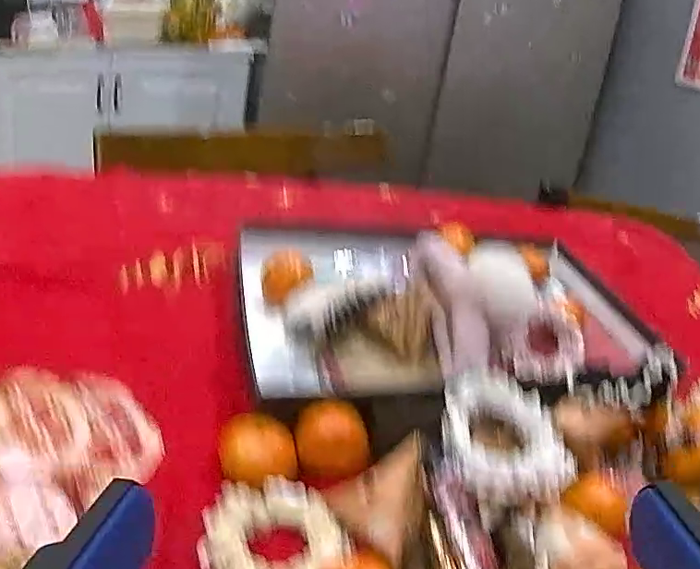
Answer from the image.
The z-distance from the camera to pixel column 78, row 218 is 0.519 metres.
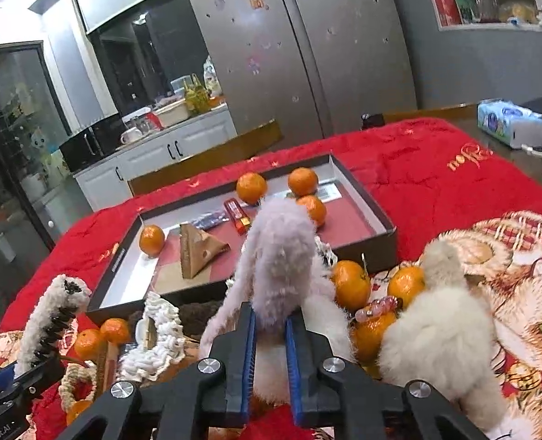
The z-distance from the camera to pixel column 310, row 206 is 0.294 metres.
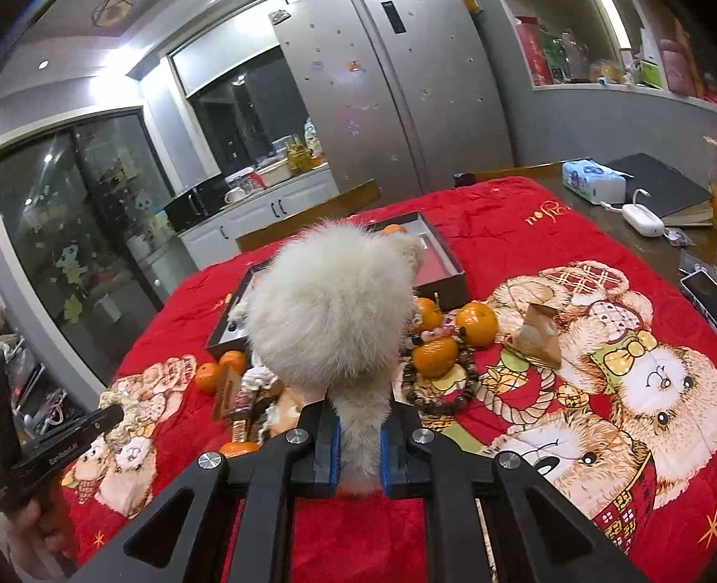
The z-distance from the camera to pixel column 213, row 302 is 0.522 metres.
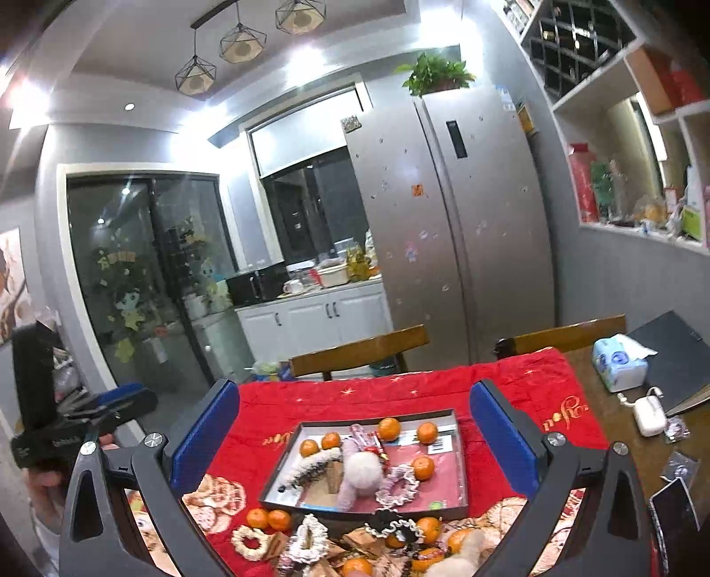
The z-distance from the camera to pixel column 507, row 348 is 0.671 metres.
